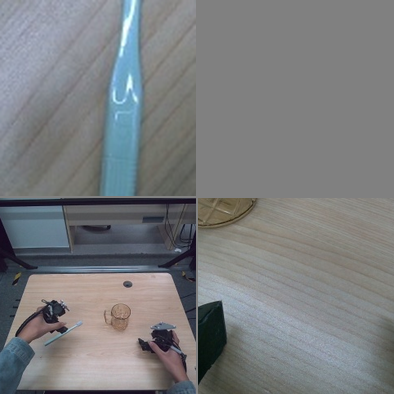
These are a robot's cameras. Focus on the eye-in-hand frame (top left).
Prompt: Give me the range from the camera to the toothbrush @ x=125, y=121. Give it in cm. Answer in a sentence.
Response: The estimated depth of the toothbrush @ x=125, y=121 from the camera is 15.7 cm.

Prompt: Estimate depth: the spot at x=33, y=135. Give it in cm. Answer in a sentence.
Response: The z-distance from the camera to the spot at x=33, y=135 is 16.0 cm.

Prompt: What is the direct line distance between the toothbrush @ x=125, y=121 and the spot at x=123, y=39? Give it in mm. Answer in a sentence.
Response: The toothbrush @ x=125, y=121 and the spot at x=123, y=39 are 31 mm apart.

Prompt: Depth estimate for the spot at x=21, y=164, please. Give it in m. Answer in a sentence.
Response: The spot at x=21, y=164 sits 0.161 m from the camera.

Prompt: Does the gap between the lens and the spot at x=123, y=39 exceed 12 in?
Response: No.

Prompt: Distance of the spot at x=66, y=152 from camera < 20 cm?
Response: Yes.

